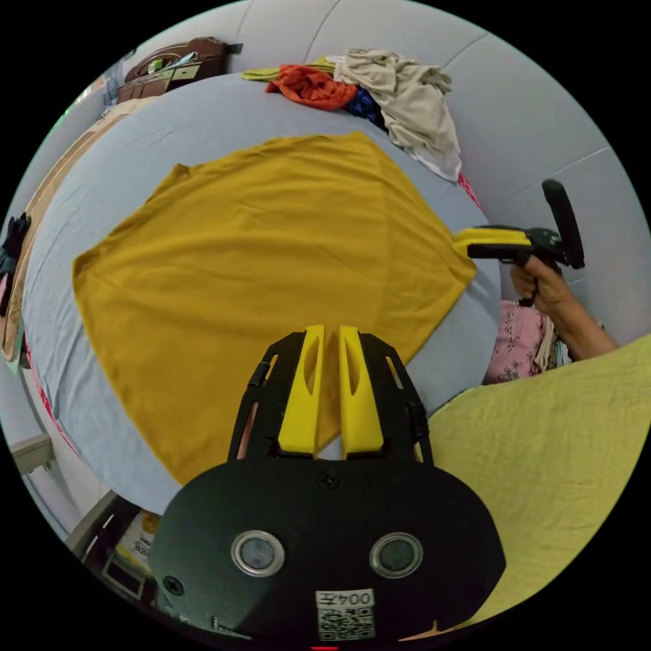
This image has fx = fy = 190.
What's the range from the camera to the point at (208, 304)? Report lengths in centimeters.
Around 19.7 cm.
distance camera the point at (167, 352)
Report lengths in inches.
Around 6.9 in.
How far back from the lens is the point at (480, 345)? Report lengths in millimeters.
The depth is 361 mm.
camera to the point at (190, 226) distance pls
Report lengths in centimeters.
Estimated at 19.8 cm.
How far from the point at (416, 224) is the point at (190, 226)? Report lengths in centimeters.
It's about 38.9 cm.
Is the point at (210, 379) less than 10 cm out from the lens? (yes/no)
no
